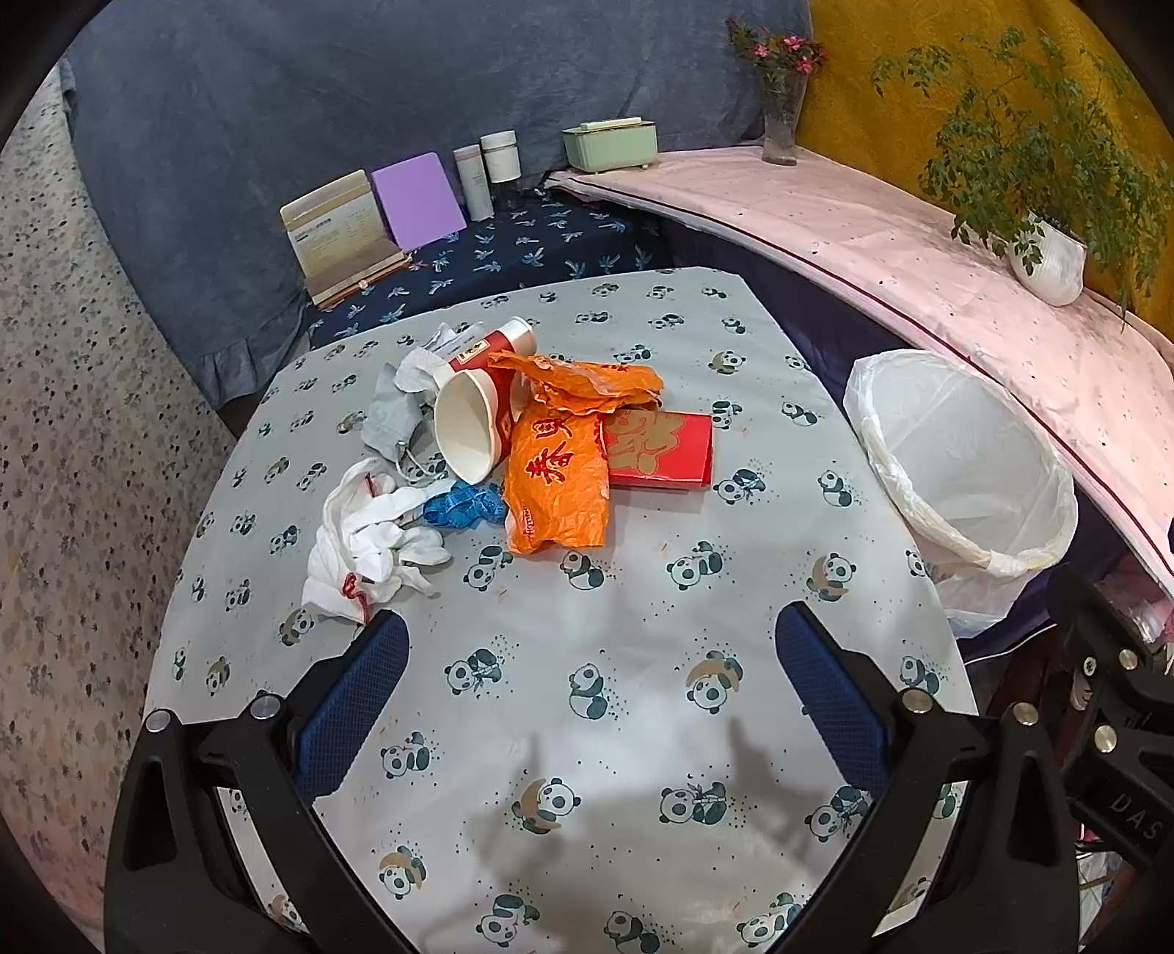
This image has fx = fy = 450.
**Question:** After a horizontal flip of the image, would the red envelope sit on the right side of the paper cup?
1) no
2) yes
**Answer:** 1

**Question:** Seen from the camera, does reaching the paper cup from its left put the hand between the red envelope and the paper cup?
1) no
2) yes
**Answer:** 1

